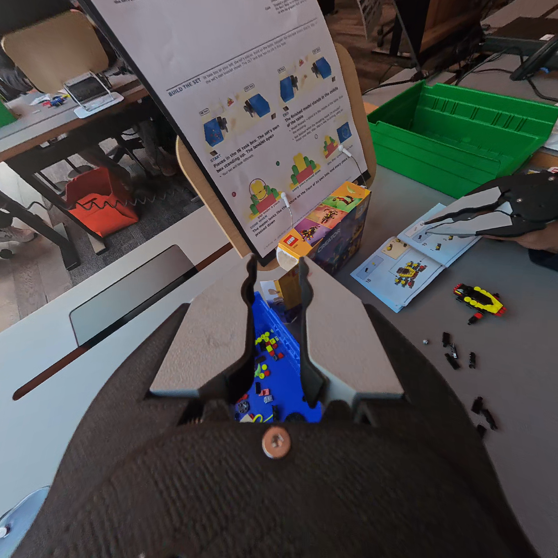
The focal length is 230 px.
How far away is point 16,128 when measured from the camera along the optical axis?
1.147 m

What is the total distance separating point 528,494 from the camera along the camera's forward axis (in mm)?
255

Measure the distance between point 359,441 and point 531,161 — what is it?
2.466 ft

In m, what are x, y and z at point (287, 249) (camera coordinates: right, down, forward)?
(0.011, -0.039, 0.309)

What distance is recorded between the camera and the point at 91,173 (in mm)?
1731

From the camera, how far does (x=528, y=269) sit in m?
0.389

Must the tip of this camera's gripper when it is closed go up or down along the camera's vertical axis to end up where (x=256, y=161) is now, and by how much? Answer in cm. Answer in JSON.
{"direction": "up", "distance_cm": 15.3}

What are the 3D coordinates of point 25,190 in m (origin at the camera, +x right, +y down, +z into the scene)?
(-2.393, -0.838, 2.209)

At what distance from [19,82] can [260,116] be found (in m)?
2.043

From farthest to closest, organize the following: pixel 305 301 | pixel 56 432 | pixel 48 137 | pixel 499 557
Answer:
pixel 48 137
pixel 56 432
pixel 305 301
pixel 499 557

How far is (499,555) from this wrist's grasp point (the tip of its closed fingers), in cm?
13.4

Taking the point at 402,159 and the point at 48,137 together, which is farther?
the point at 48,137

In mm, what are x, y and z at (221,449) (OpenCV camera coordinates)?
(-12, 35, 49)

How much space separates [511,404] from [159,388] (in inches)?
16.76

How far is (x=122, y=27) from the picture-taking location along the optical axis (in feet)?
0.795

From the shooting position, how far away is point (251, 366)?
77mm

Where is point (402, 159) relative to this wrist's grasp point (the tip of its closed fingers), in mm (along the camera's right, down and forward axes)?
(277, -253, 371)

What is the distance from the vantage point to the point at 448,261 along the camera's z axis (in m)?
0.412

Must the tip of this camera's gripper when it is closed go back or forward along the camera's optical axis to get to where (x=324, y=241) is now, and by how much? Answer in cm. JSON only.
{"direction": "forward", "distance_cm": 16.3}

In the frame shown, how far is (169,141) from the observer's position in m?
1.934

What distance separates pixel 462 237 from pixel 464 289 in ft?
0.299

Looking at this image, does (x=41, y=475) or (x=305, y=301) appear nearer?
(x=305, y=301)

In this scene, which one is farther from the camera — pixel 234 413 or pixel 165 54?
pixel 234 413

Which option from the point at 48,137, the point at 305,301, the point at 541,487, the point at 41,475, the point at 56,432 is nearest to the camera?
the point at 305,301

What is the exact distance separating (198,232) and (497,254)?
1.955 ft

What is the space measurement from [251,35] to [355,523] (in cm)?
44.3

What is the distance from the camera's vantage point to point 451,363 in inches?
13.04
